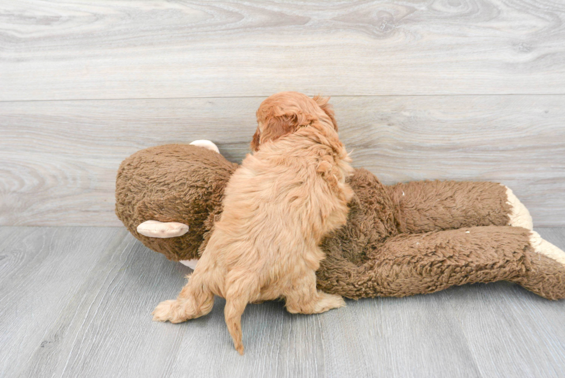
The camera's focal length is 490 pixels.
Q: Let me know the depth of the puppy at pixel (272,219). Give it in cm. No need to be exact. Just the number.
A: 58
